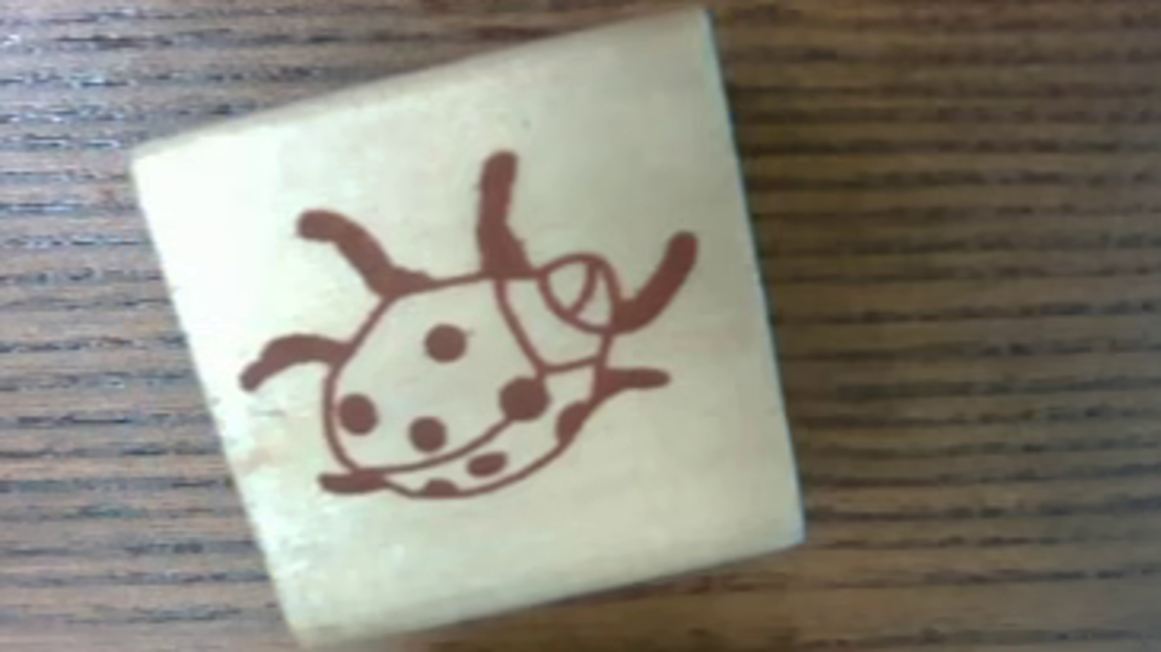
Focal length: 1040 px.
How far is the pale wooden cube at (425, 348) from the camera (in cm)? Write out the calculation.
True size ≈ 3.0 cm
Edges: (209, 396), (759, 274)
Apparent size = √((759 − 209)² + (396 − 274)²) = 563 px
Distance = focal length × true size / apparent size = 1040 × 3.0 / 563 = 5.5 cm
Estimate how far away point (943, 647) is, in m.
0.095
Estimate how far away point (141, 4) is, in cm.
7.8
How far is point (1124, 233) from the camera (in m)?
0.085
